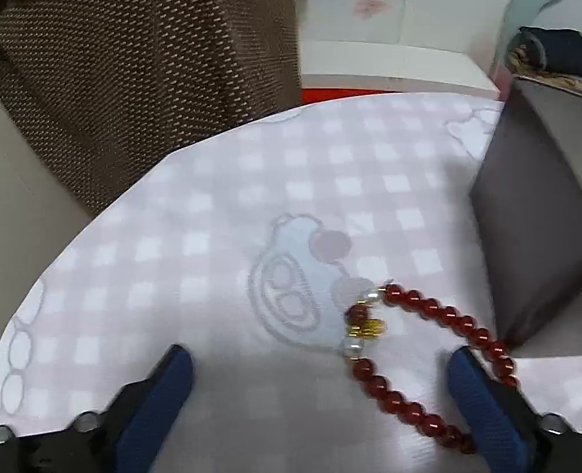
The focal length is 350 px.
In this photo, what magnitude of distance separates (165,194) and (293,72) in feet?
2.389

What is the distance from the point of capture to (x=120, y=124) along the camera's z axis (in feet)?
1.734

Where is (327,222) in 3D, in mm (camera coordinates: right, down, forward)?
(16, -6, 154)

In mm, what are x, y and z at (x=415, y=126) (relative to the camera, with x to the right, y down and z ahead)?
(74, -68, 197)

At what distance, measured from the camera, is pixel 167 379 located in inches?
3.69

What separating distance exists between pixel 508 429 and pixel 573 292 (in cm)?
4.2

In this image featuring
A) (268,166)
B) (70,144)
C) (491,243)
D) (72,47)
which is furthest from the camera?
(70,144)

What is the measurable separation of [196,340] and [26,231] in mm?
695

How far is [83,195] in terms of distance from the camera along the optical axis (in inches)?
27.62

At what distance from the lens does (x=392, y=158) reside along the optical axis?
0.589 ft

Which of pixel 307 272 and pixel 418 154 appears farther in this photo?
pixel 418 154

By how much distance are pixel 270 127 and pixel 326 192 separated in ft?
0.205

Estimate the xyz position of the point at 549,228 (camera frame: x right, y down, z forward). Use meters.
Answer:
(0.078, -0.004, 0.086)

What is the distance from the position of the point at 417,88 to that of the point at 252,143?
2.872ft

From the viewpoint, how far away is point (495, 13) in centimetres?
88.9

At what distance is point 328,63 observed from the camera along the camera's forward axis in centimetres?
95.0

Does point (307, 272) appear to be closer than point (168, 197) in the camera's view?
Yes

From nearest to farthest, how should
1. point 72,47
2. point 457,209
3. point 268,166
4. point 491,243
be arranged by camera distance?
point 491,243, point 457,209, point 268,166, point 72,47

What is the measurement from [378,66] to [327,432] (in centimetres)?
103.9

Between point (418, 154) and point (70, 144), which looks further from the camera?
point (70, 144)

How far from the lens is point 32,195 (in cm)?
59.5

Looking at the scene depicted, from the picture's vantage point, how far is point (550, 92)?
0.358 feet

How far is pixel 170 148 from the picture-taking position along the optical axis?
51.9cm
